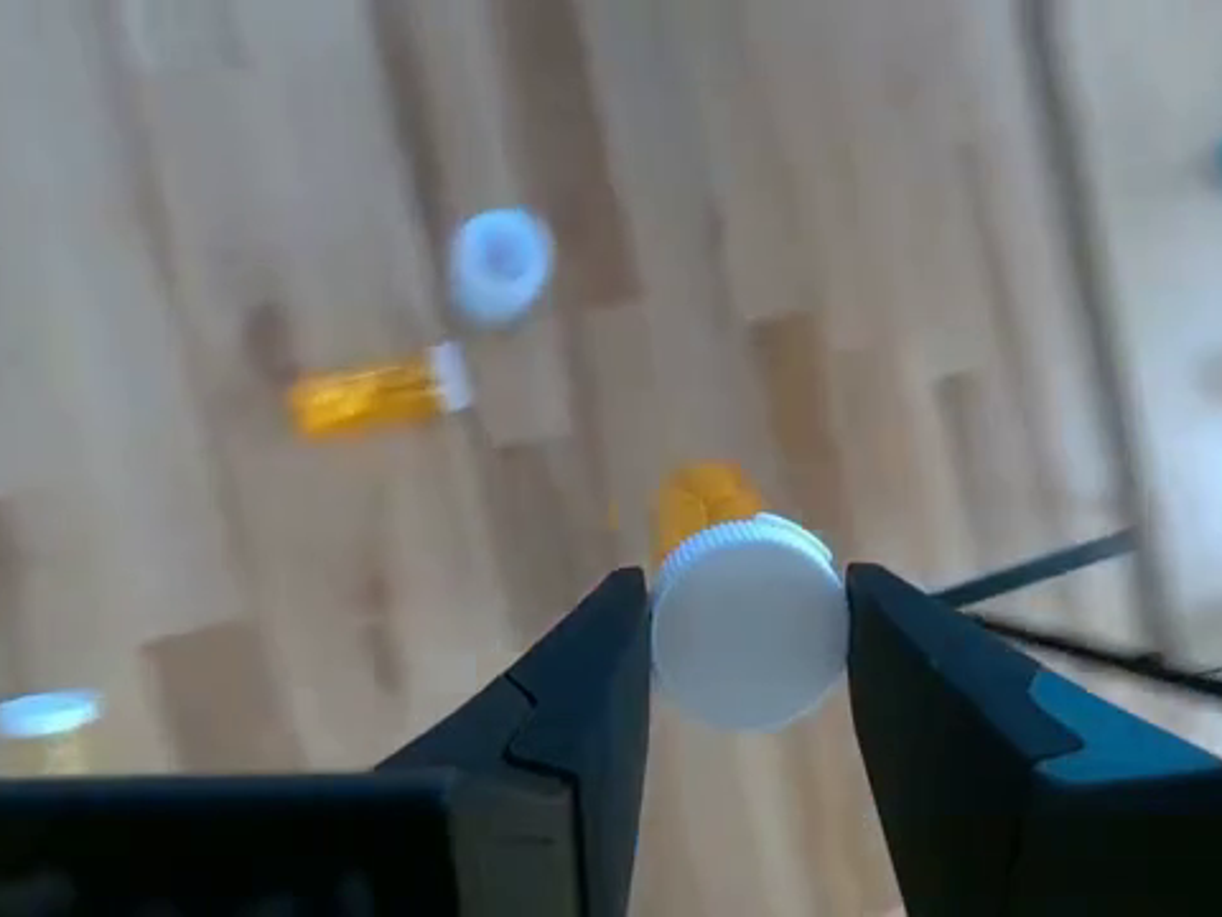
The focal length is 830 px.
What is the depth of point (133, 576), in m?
0.30
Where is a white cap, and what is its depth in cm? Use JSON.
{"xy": [752, 625], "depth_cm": 10.2}
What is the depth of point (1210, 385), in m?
0.46
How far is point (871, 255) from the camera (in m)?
0.40
